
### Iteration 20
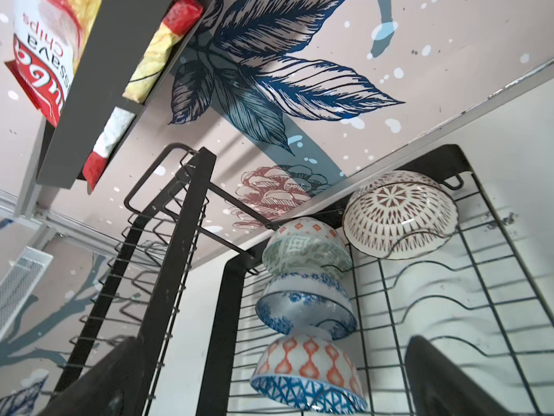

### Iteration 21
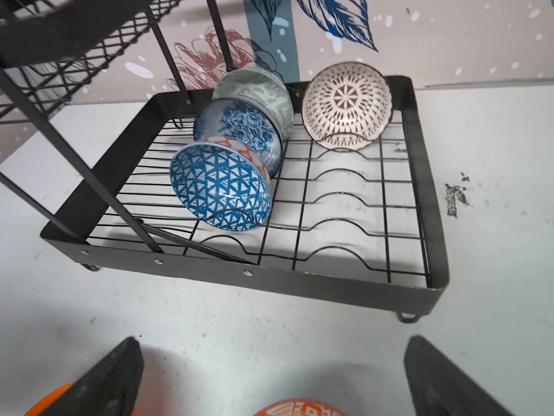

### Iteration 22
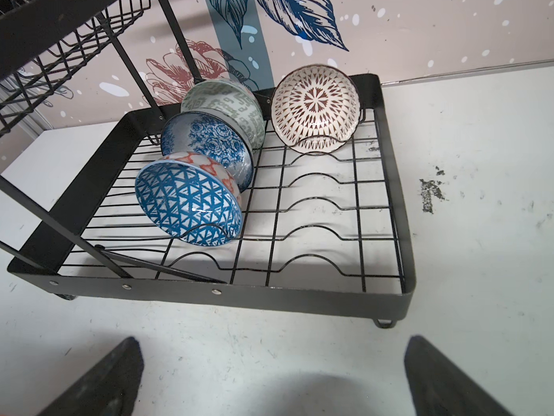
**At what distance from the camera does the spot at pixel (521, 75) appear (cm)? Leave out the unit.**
38.5

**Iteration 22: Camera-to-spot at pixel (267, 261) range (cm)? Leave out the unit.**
29.2

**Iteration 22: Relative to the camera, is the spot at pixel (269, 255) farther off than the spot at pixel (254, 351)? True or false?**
True

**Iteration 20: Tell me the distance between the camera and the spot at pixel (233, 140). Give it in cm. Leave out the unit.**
47.8

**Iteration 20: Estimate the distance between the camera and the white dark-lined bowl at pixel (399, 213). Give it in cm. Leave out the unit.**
33.1

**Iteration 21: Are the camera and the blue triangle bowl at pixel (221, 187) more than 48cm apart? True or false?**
False

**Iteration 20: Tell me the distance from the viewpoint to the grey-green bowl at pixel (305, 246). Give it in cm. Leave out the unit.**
32.4

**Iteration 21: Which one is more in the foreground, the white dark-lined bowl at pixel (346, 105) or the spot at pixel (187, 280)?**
spot at pixel (187, 280)

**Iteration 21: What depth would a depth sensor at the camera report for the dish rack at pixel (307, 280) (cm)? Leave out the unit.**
22.2

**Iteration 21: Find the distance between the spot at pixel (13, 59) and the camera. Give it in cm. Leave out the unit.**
12.7

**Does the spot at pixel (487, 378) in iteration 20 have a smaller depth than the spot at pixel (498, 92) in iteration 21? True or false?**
True

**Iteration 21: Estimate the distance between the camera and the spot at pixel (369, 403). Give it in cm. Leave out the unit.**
21.9

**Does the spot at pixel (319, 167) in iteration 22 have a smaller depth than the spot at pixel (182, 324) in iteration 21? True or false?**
False

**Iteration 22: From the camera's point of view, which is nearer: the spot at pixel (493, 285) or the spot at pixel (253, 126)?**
spot at pixel (493, 285)

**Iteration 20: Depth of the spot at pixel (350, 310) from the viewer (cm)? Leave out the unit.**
28.8

